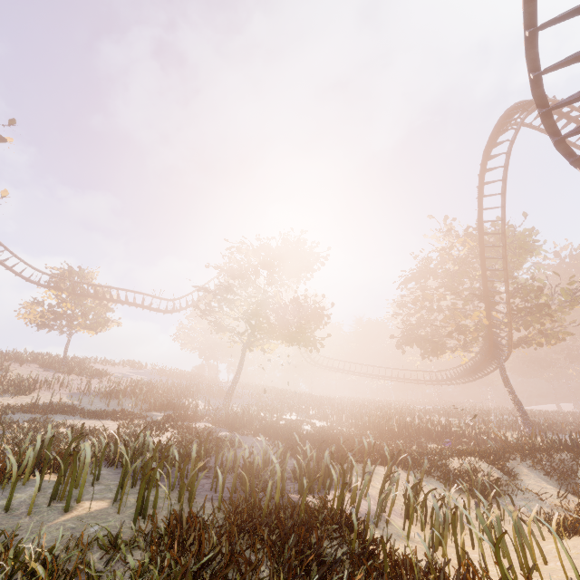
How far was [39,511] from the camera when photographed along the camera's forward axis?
5.08m

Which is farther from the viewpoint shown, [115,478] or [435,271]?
[435,271]

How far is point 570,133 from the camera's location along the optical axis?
7.86 meters

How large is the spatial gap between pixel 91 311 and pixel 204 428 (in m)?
29.6

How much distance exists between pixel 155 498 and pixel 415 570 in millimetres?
4103

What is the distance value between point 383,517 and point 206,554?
4.99m

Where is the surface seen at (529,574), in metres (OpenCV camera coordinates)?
(2.99, 3.55, 3.62)

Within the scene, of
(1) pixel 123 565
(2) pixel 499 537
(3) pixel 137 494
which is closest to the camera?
(1) pixel 123 565

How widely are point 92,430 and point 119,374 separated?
29089 mm

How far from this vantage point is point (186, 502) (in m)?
5.83

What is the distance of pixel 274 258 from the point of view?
22.8 m

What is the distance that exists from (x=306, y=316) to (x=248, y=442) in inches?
458

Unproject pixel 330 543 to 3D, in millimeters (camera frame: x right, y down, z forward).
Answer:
(620, 3896, 4461)

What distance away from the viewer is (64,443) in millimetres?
10617

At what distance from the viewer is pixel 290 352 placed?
7694 centimetres

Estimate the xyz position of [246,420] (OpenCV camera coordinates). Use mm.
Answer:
(-2702, 8163, 18203)

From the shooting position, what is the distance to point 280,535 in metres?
4.33

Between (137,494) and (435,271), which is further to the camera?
(435,271)

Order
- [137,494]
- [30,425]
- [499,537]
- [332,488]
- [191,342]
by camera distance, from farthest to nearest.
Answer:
1. [191,342]
2. [30,425]
3. [332,488]
4. [137,494]
5. [499,537]

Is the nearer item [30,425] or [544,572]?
[544,572]

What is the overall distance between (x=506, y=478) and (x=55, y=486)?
14372 millimetres

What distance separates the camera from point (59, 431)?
12.1 metres

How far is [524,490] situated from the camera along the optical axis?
10.6m
